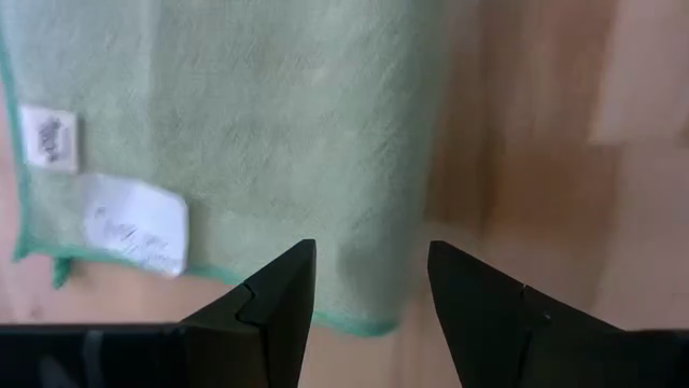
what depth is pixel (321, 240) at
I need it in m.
The camera is 0.139 m from pixel (321, 240).
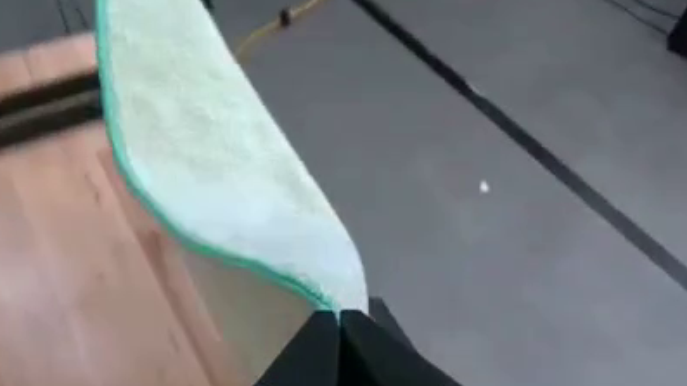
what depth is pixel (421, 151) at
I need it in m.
The camera is 2.022 m from pixel (421, 151).
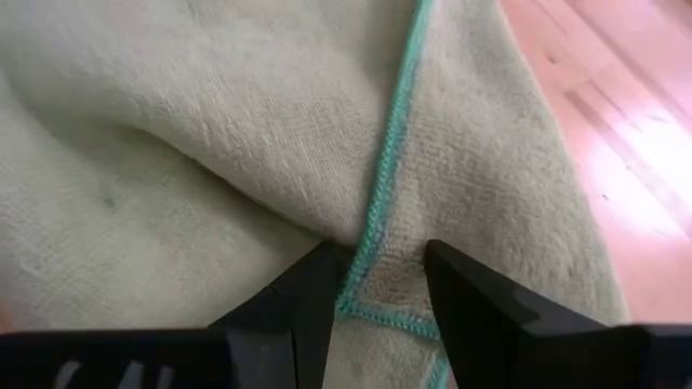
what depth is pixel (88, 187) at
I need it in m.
The camera is 0.104 m from pixel (88, 187).
